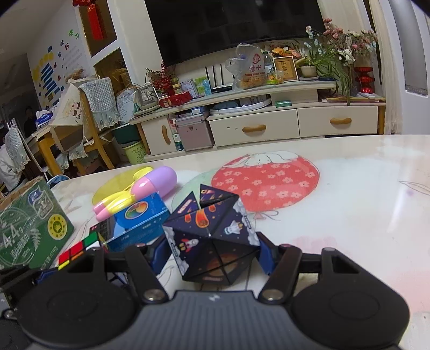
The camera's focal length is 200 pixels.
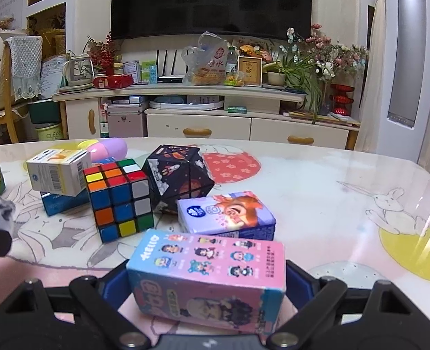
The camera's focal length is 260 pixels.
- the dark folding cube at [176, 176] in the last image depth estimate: 21.8 centimeters
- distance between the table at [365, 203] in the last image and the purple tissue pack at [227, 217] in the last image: 18.9 centimeters
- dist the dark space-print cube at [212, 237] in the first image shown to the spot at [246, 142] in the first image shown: 115.4 centimeters
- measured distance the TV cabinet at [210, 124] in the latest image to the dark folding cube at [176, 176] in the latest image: 108.4 centimeters
